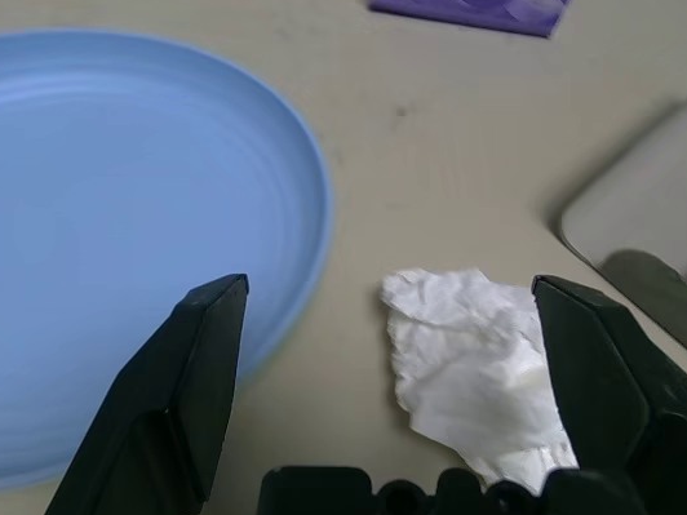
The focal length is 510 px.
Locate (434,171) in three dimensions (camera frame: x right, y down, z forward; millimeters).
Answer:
(44, -42, 240)

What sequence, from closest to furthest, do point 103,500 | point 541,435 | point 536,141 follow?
point 103,500
point 541,435
point 536,141

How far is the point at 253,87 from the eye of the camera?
21.5cm

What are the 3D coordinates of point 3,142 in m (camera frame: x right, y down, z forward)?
(-0.136, -0.046, 0.203)

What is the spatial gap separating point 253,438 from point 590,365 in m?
0.111

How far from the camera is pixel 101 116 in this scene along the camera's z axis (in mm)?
216

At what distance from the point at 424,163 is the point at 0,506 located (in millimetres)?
205

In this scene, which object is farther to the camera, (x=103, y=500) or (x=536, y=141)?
(x=536, y=141)

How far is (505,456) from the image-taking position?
0.500 ft

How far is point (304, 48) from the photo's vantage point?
0.280 metres

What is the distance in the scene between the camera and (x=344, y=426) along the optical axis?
0.552 feet

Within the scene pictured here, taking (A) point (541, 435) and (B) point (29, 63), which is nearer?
(A) point (541, 435)

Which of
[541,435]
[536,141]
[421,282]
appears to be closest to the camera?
[541,435]

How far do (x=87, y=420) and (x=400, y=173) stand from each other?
0.161m

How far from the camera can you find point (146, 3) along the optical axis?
0.933 feet

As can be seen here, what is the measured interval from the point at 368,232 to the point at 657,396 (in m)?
0.150

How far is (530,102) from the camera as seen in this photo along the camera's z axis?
0.280m

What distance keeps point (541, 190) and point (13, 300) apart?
0.224m

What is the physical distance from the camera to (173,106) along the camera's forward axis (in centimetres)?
21.9

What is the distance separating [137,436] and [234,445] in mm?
91

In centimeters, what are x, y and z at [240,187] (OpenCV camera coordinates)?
(-4.1, -2.8, 20.3)

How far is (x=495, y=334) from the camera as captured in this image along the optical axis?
154 millimetres
